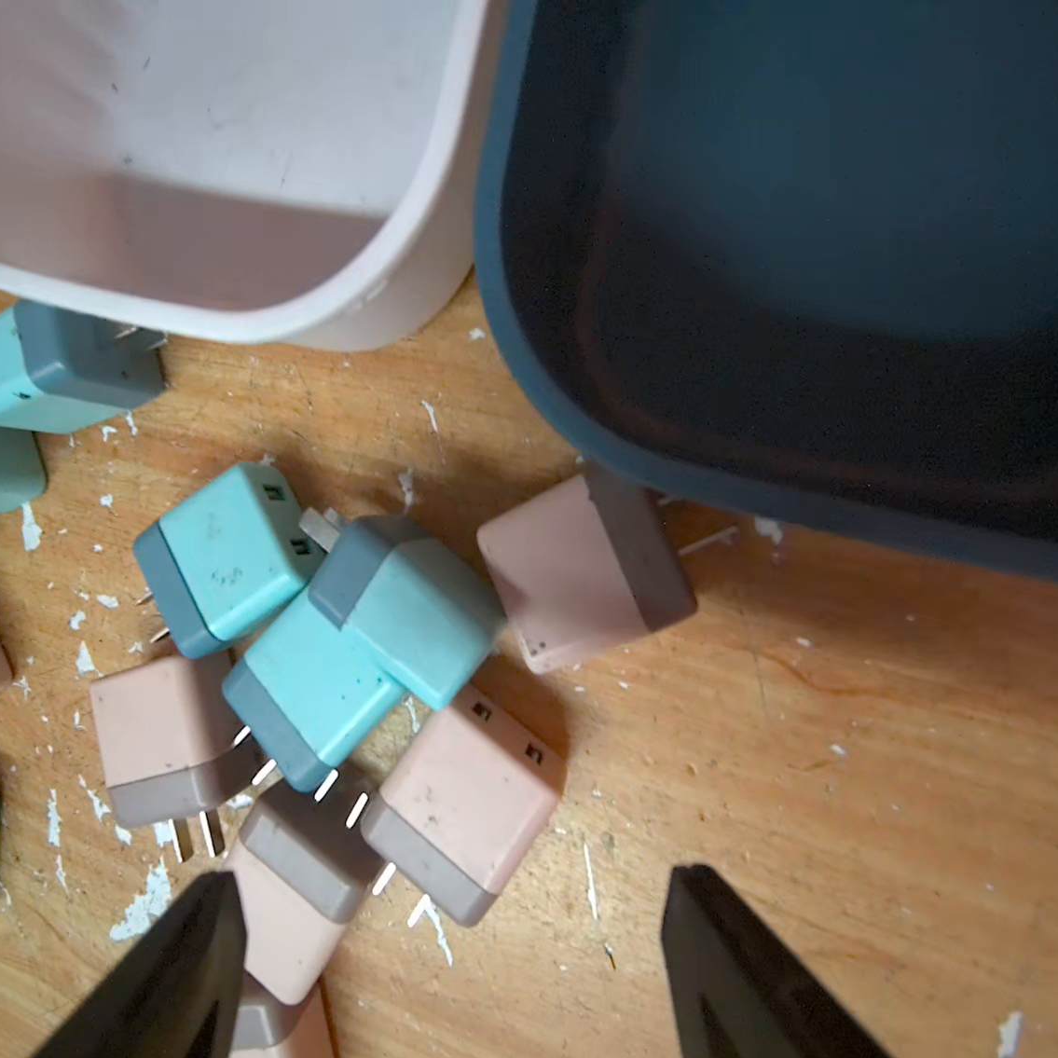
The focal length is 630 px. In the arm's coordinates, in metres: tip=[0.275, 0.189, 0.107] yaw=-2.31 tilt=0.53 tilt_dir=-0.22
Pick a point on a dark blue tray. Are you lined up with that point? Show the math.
Dark blue tray: at (922, 273)
Going straight down, the gripper lands at: (539, 735)
Error right in the image ≈ 0.093 m
Error up in the image ≈ 0.113 m
Image right, in the arm's axes = (cos(yaw), sin(yaw)) = (cos(-2.31), sin(-2.31)) = (-0.674, -0.739)
Image up, in the arm's axes = (-sin(yaw), cos(yaw)) = (0.739, -0.674)
Move = error right · image right + error up · image up = 0.093 · (-0.674, -0.739) + 0.113 · (0.739, -0.674) = (0.021, -0.145) m
Target = tip + move = (0.275, 0.189) + (0.021, -0.145) = (0.296, 0.044) m
Distance to move = √(0.021² + (-0.145)²) = 0.147 m
Lined up (within 0.02 m)? 0.147 ≥ 0.02, so no
